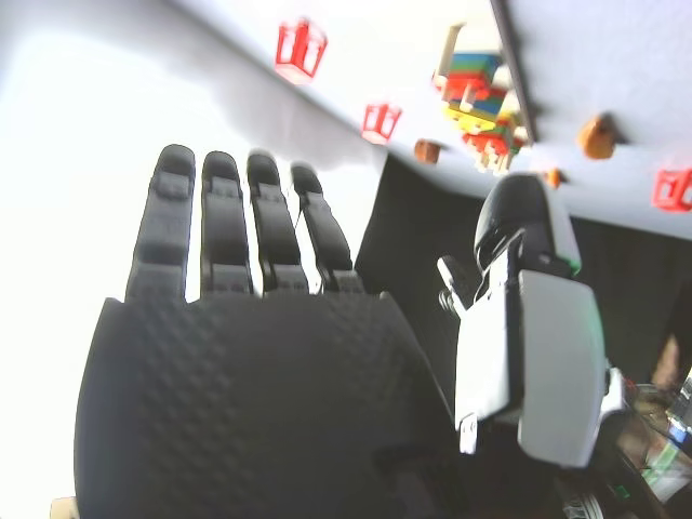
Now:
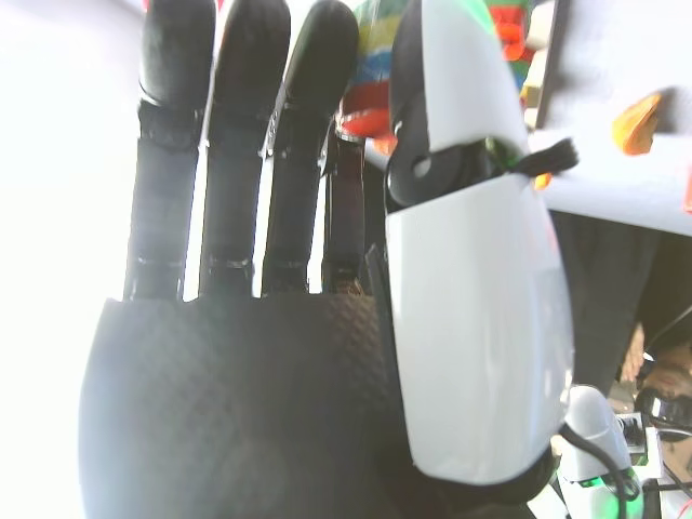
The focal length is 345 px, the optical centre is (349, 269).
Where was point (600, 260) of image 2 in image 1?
[632, 275]
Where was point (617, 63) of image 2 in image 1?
[565, 97]
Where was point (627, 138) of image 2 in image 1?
[585, 147]
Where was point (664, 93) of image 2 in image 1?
[603, 114]
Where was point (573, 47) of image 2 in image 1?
[535, 87]
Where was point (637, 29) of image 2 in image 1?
[566, 78]
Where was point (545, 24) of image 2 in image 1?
[506, 77]
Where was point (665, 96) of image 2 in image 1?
[605, 116]
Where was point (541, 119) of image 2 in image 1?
[533, 135]
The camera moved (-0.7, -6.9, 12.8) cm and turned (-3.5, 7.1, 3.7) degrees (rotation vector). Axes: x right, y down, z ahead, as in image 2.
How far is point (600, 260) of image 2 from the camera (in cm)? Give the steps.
Same point in image 1: (632, 275)
Lens distortion: too large to triangulate
Estimated depth ≈ 97.6 cm
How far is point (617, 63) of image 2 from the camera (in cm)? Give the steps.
Same point in image 1: (565, 97)
Lens distortion: too large to triangulate
Estimated depth ≈ 19.2 cm
